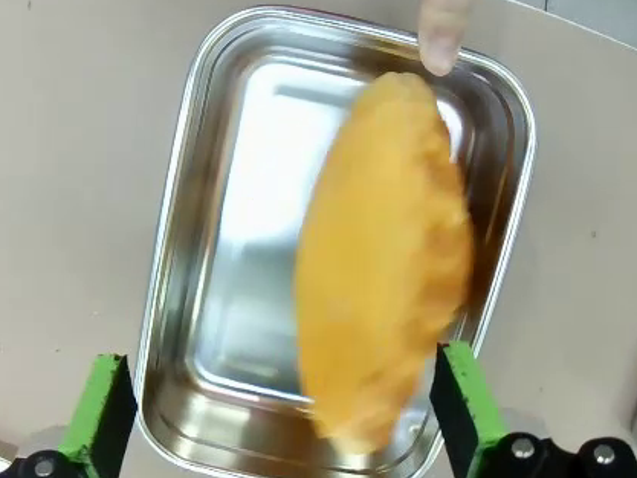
depth check: pixel (400, 113) beyond pixel (303, 451)? Return JSON. -> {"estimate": false}
depth check: pixel (582, 390) beyond pixel (148, 390)? Return JSON. -> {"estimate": true}
Please tell me the depth of pixel (54, 263) as seen from the camera. I need it in cm. Return JSON. -> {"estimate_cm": 25.0}
Is pixel (628, 145) out past 60 centimetres from the camera? Return JSON. -> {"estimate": false}
Tell me how far into the scene pixel (454, 316) sits, measured from the camera. I need it in cm. Return JSON. -> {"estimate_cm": 21.8}
